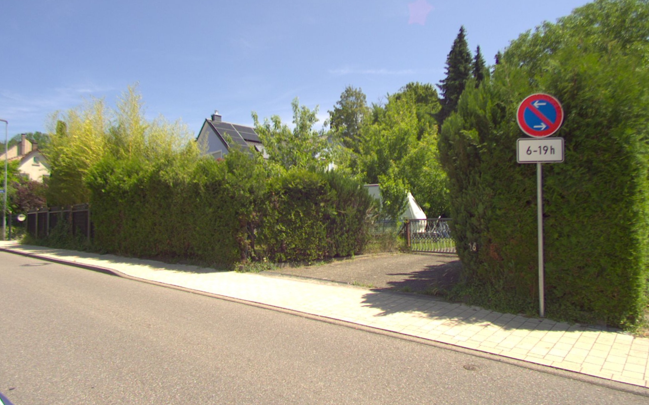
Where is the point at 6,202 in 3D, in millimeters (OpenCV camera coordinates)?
(-22336, -13, 27857)

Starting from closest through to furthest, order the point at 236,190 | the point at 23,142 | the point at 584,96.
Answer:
the point at 584,96
the point at 236,190
the point at 23,142

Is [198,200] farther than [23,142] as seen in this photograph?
No

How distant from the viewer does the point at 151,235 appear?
1267cm

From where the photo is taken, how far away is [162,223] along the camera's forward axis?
12.1m

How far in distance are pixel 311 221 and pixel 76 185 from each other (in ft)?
43.5

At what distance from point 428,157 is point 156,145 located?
1487cm

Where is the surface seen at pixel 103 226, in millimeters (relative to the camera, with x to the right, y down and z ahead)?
(-8416, 905, 15118)

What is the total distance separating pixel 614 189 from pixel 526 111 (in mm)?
1449

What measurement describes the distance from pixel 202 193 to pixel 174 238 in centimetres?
204

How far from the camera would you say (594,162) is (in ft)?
17.4

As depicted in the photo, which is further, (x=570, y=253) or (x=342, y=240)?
(x=342, y=240)

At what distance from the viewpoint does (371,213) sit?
1200 cm

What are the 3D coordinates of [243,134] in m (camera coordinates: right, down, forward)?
(-5.83, -4.73, 28.66)

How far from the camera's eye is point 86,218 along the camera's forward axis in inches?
607

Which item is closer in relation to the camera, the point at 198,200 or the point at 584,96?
the point at 584,96

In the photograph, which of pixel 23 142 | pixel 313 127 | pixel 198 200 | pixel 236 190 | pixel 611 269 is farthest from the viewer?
pixel 23 142

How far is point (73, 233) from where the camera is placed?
60.1 feet

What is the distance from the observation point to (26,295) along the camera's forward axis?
25.5 feet

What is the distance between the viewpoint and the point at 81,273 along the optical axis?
1110 centimetres

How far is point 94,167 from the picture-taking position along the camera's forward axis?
15559 millimetres

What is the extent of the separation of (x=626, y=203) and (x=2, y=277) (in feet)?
44.3

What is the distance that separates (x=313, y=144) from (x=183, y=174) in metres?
4.32
